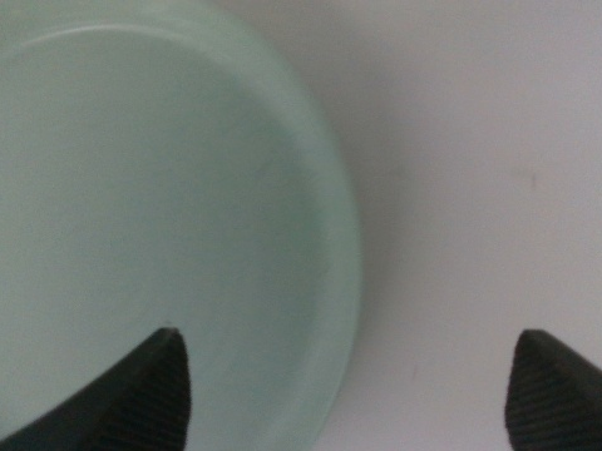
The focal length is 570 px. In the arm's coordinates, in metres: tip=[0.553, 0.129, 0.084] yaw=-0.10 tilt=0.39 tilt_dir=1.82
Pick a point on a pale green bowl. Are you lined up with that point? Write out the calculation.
Pale green bowl: pixel (133, 207)
Where the gripper would land: (365, 320)
Gap right in the picture: about -0.081 m
Gap up in the picture: about 0.038 m
Picture right, in the arm's axes = (cos(yaw), sin(yaw)) = (cos(-0.10), sin(-0.10)) = (0.995, -0.100)
Picture up, in the arm's axes = (-sin(yaw), cos(yaw)) = (0.100, 0.995)
Move = gap right * picture right + gap up * picture up = -0.081 * (0.995, -0.100) + 0.038 * (0.100, 0.995) = (-0.077, 0.046) m
New position = tip + move = (0.553, 0.129) + (-0.077, 0.046) = (0.476, 0.175) m
Length of the move = sqrt((-0.077)^2 + 0.046^2) = 0.090 m
Lined up (within 0.02 m)? 0.090 >= 0.02, so no
